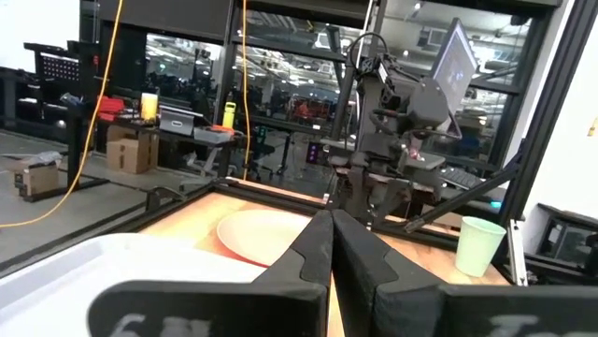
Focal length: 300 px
Q1. depth check: pixel column 470, row 182 vs the plate at pixel column 262, row 233, which is farther
A1. pixel column 470, row 182

Q2. distance from pixel column 176, row 17 to the cup at pixel column 479, row 245?
A2. roughly 3.37 m

Q3. distance pixel column 274, row 212 and the plate at pixel column 262, row 233
A3. roughly 0.09 m

Q4. Out of the cup at pixel column 479, row 245 and pixel column 176, row 17, which one is the farther away?
A4. pixel column 176, row 17

